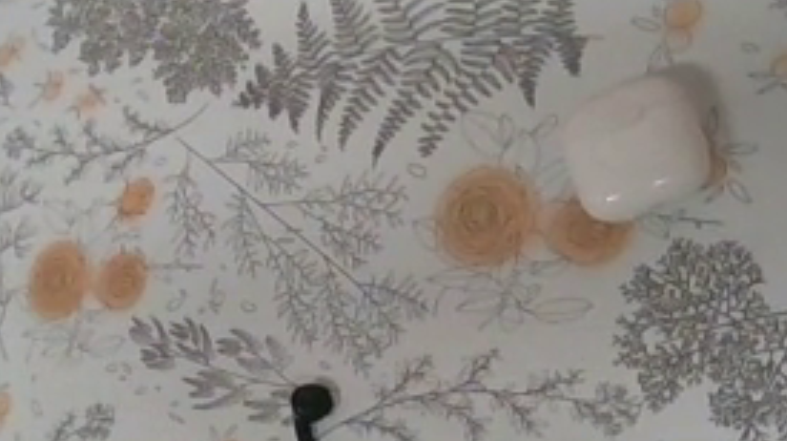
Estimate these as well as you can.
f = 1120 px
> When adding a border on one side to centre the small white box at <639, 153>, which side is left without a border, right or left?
Left
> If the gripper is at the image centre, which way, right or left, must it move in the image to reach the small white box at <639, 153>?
Right
